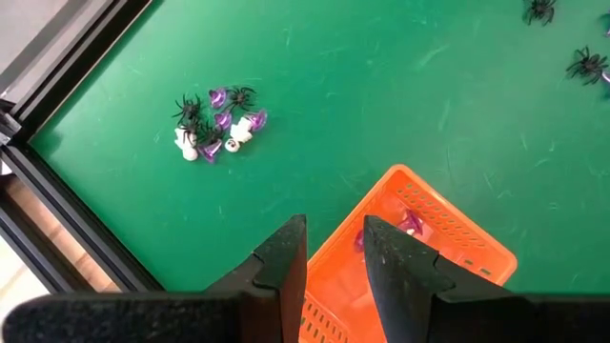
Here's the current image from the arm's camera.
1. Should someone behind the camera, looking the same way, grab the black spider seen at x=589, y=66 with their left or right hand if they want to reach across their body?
left
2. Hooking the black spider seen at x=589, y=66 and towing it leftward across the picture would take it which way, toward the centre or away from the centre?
toward the centre
